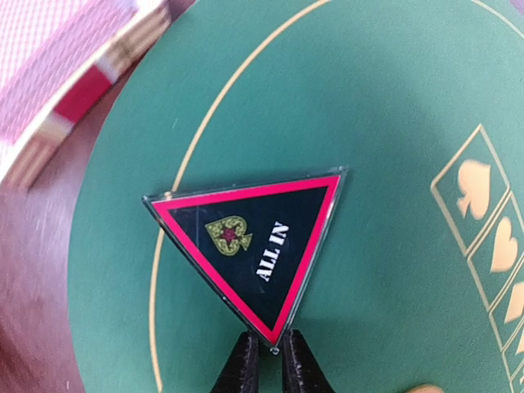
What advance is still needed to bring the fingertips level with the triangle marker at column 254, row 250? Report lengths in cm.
1.3 cm

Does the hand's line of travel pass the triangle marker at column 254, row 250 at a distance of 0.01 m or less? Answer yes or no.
No

